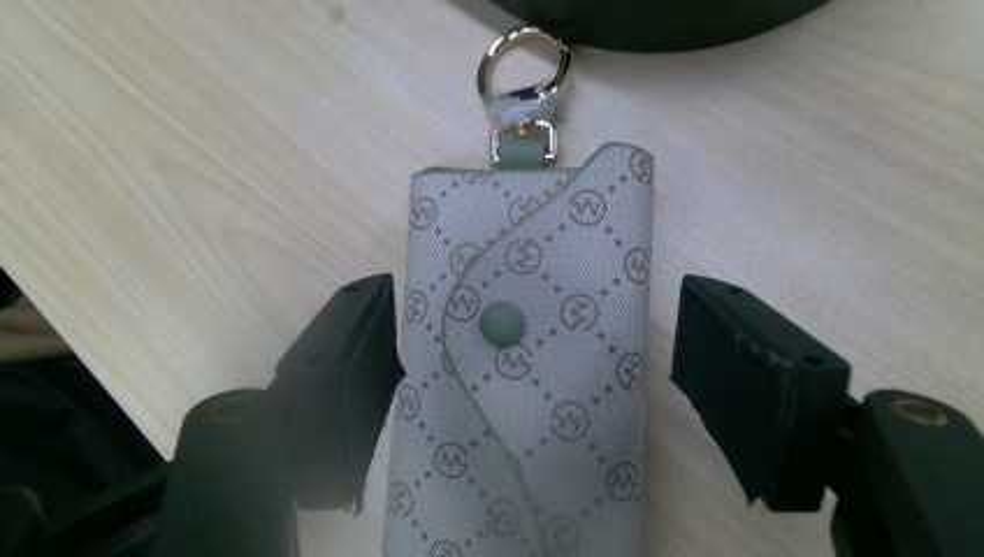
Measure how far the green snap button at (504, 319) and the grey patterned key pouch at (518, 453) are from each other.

About 0.030 m

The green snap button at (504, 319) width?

About 0.011 m

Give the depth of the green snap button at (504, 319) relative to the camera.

About 0.114 m

